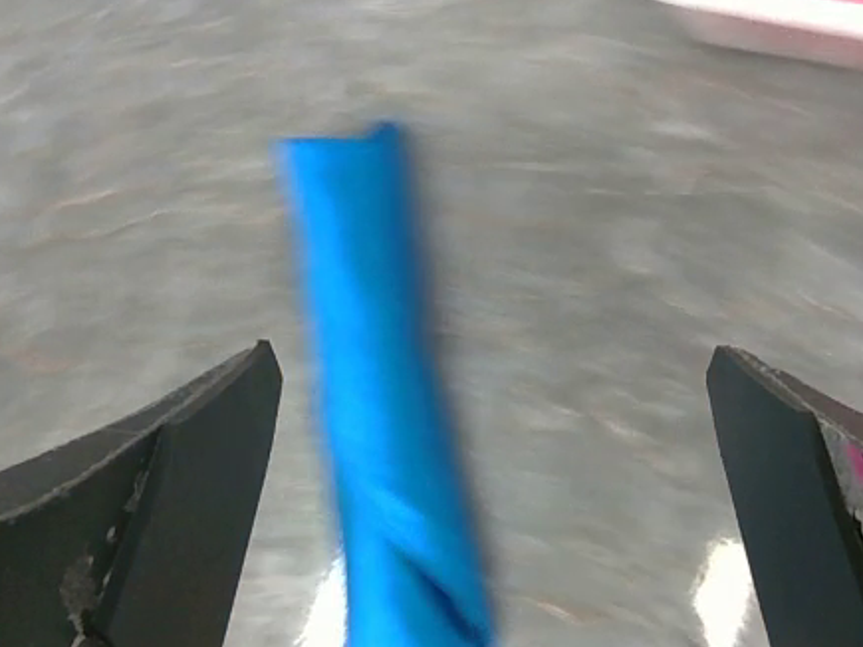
By how much, and which way, is the curled napkin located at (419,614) off to the side of the gripper? A rough figure will do.
Left: 3 centimeters.
Is the gripper going to be short of the curled napkin even after moving 4.5 centimeters in the direction it points? (yes/no)
No.
